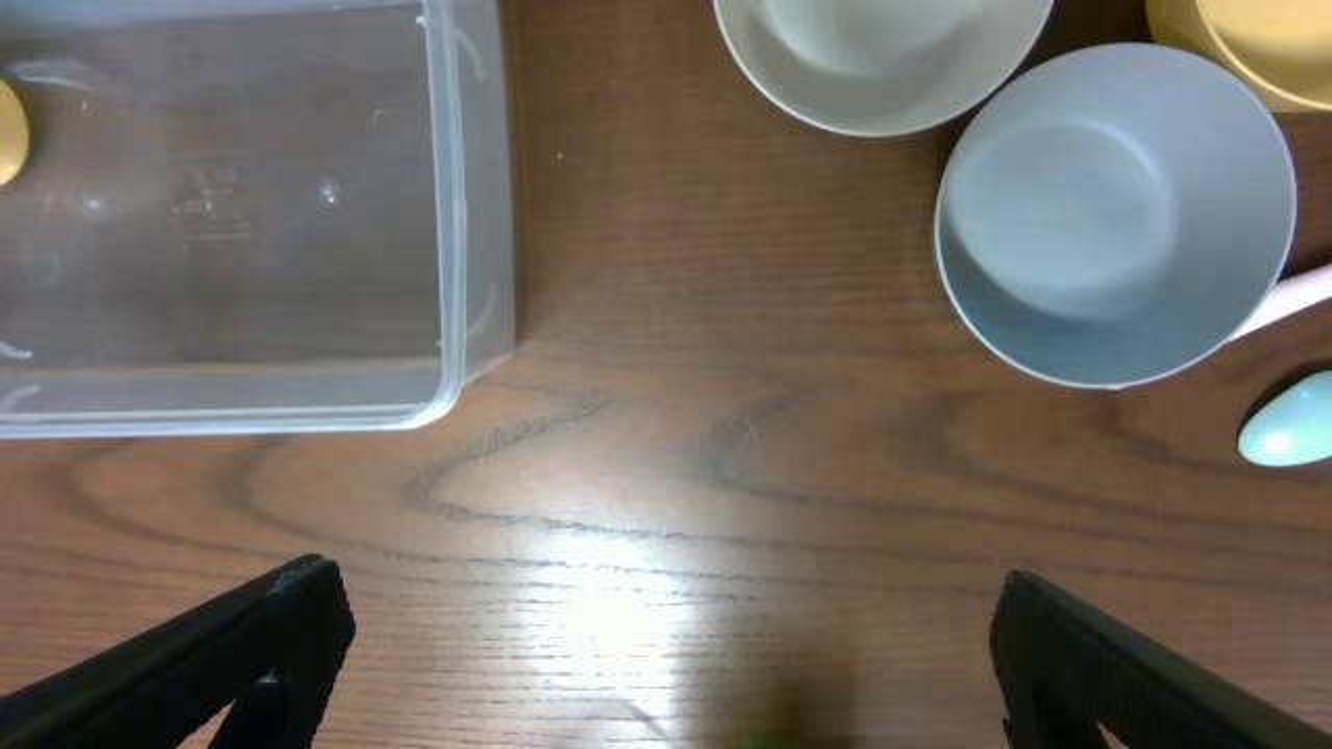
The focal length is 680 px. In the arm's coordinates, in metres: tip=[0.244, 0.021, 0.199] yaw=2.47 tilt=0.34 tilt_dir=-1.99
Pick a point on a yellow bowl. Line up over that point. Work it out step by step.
Yellow bowl: at (1264, 38)
Where the gripper would land: (703, 404)
Offset right in the picture ≈ 0.218 m
Offset up in the picture ≈ 0.150 m
Picture right, in the arm's axes = (cos(yaw), sin(yaw)) = (cos(2.47), sin(2.47)) = (-0.783, 0.622)
Picture up, in the arm's axes = (-sin(yaw), cos(yaw)) = (-0.622, -0.783)
Move = offset right * picture right + offset up * picture up = 0.218 * (-0.783, 0.622) + 0.150 * (-0.622, -0.783) = (-0.264, 0.018) m
New position = tip + move = (0.244, 0.021) + (-0.264, 0.018) = (-0.020, 0.039) m
Length of the move = sqrt((-0.264)^2 + 0.018^2) = 0.265 m
Lined up to begin with (within 0.02 m)? 0.265 >= 0.02, so no
